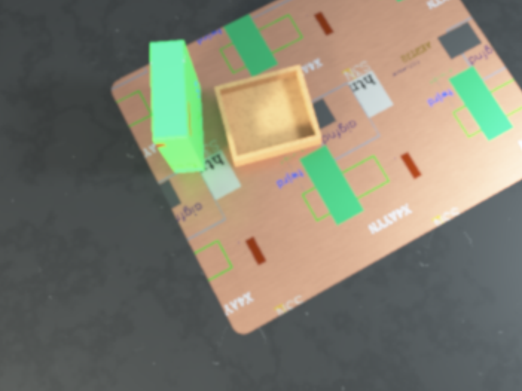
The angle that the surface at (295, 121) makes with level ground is 0°.
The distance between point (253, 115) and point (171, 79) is 12 cm.
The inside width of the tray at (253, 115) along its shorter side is 6 cm.
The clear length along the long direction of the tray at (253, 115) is 7 cm.
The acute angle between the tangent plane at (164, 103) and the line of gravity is 90°.
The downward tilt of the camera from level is 79°.
